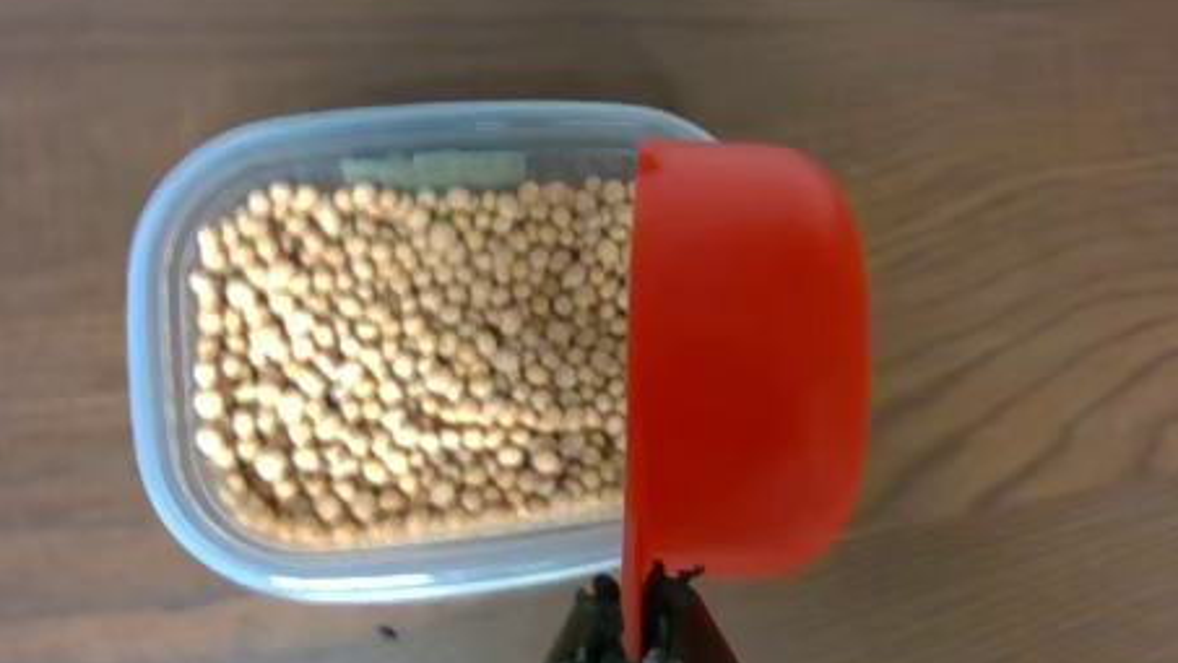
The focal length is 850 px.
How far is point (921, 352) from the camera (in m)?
0.309
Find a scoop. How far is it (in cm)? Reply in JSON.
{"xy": [752, 297], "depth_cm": 9.5}
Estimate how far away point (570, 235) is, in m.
0.241
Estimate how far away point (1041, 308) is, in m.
0.322
